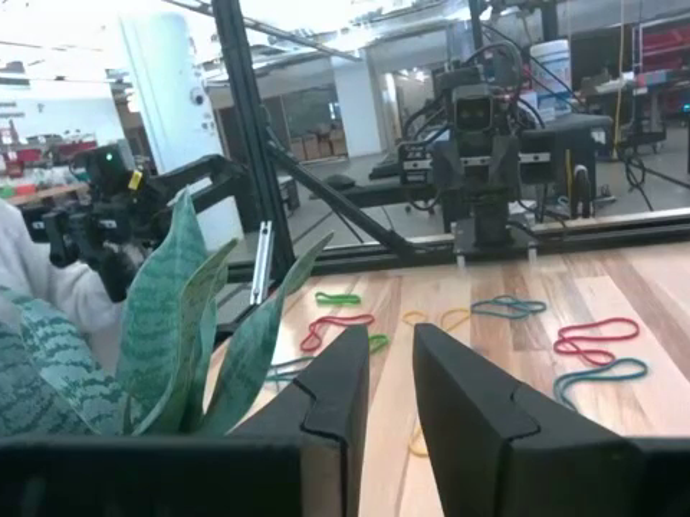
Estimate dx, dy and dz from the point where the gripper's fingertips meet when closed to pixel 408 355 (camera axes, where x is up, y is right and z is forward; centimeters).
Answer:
(-8.5, 5.8, 39.1)

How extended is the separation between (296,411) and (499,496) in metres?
0.029

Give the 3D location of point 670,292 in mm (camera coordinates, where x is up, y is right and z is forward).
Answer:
(-39, 371, 525)

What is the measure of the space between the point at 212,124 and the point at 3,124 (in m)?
1.952

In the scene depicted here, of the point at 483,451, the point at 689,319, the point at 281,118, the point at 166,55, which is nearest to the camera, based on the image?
the point at 483,451

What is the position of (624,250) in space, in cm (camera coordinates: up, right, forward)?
(1.1, 40.3, 66.7)

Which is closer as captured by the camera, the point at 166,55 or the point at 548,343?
the point at 548,343

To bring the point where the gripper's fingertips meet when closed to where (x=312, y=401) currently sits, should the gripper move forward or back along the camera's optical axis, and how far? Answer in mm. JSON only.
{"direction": "back", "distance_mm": 41}

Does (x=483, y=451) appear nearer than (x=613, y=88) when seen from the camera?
Yes

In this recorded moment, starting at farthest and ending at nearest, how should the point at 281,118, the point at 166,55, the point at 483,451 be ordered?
the point at 281,118
the point at 166,55
the point at 483,451

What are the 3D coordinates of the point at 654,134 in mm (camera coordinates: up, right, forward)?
(1154, 2877, 4291)

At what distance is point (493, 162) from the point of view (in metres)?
0.539

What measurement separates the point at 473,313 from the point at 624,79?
4640 mm

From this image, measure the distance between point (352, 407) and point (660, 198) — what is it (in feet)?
14.527

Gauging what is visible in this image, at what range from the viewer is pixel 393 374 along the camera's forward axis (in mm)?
472

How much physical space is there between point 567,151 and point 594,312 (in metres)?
0.799

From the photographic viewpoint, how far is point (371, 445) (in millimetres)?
374

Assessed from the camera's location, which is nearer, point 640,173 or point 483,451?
point 483,451

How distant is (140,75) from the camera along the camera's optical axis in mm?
4192

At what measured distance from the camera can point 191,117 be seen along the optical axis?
436.5 cm

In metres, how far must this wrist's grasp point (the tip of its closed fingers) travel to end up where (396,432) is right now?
0.304

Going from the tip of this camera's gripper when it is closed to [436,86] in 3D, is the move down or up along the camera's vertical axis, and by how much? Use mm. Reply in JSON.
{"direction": "up", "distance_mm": 244}

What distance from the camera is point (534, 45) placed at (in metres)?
1.354

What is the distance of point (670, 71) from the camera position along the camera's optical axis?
13.400ft

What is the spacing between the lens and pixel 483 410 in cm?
6.6

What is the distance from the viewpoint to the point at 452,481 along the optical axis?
0.261ft

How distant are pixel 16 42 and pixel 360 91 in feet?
10.561
